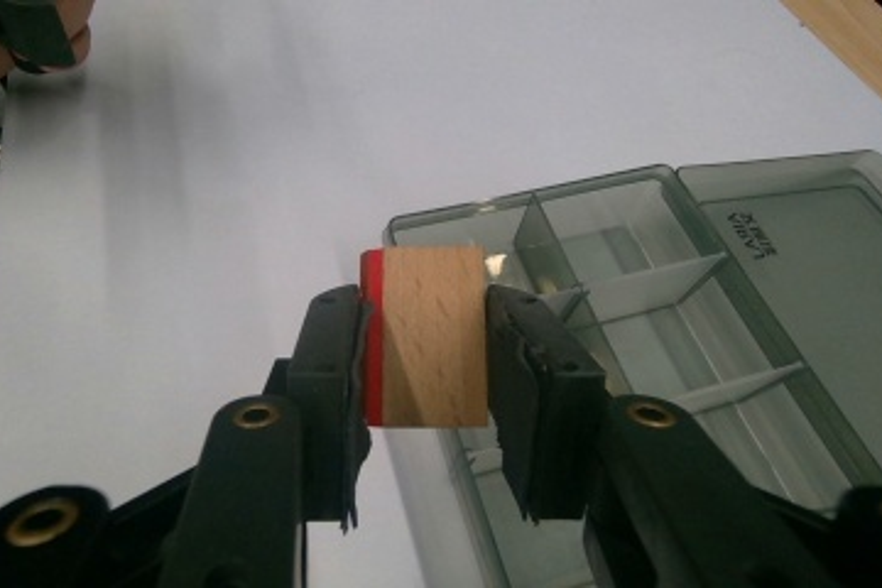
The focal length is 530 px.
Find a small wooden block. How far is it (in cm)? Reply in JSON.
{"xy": [425, 366], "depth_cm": 8.9}
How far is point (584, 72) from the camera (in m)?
0.323
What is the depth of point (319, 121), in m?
0.300
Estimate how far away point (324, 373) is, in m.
0.071
